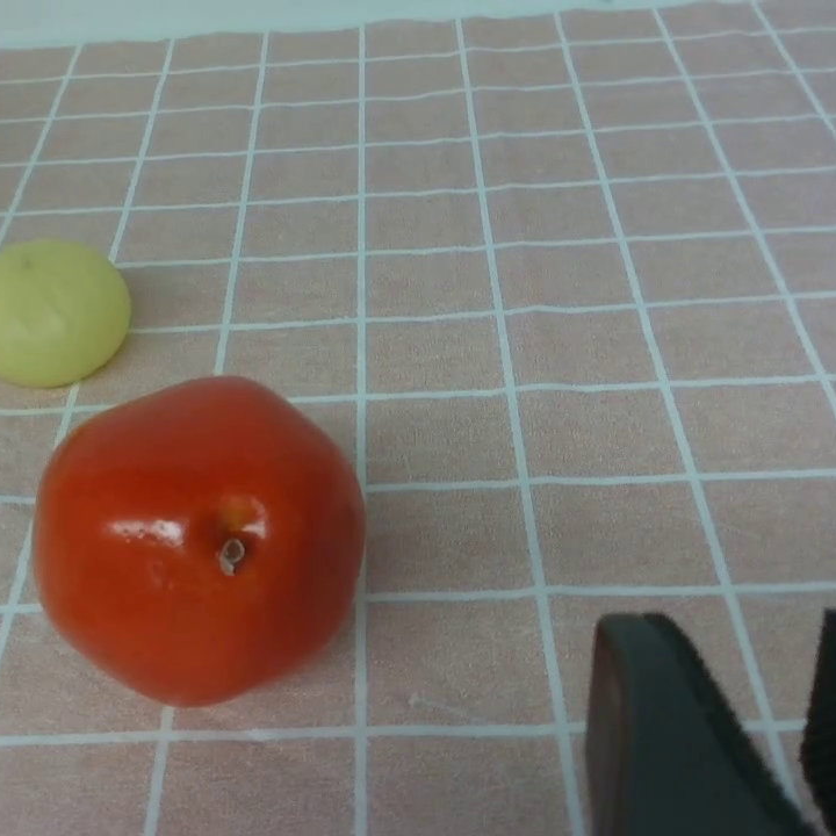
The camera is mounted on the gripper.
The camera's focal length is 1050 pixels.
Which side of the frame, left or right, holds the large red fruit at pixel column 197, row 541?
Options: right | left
left
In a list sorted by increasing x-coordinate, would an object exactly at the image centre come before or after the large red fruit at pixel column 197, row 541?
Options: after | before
after
